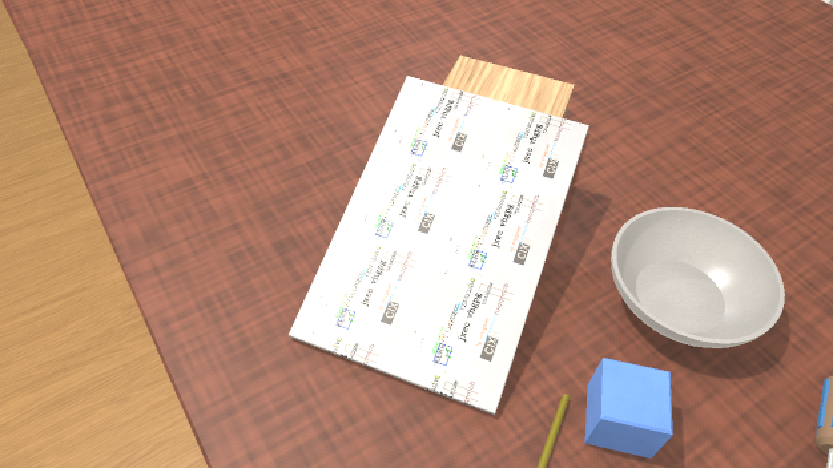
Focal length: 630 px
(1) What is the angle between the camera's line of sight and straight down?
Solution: around 39 deg
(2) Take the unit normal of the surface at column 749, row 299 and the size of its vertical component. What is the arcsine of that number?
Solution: around 44 deg
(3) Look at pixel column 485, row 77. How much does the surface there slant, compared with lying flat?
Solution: around 0 deg
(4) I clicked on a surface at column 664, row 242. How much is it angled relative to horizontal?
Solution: around 43 deg
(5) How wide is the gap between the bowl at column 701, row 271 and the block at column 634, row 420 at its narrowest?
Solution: around 29 mm
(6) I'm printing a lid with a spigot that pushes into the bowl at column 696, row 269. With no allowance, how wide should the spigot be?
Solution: around 103 mm
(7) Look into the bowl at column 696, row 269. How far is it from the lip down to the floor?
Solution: around 30 mm
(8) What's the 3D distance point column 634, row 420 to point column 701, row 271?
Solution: around 155 mm
